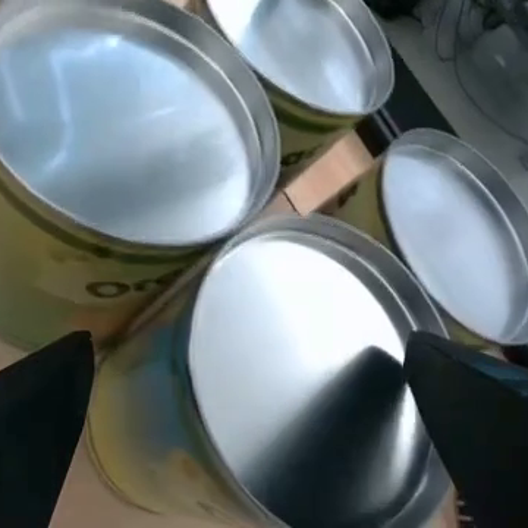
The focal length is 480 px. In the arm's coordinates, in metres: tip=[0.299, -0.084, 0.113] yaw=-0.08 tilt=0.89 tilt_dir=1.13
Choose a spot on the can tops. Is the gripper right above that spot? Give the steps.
Can tops: at (311, 352)
Spot straight below the gripper: (258, 347)
Offset right in the image ≈ 0.003 m
Offset up in the image ≈ -0.005 m
Image right, in the arm's axes = (cos(yaw), sin(yaw)) = (cos(-0.08), sin(-0.08)) = (0.997, -0.080)
Image up, in the arm's axes = (-sin(yaw), cos(yaw)) = (0.080, 0.997)
Move = offset right × image right + offset up × image up = 0.003 × (0.997, -0.080) + (-0.005) × (0.080, 0.997) = (0.003, -0.005) m
Goal = tip + move = (0.299, -0.084) + (0.003, -0.005) = (0.302, -0.089) m
Distance to move = √(0.003² + (-0.005)²) = 0.006 m
Lined up (within 0.02 m)? 0.006 < 0.02, so yes
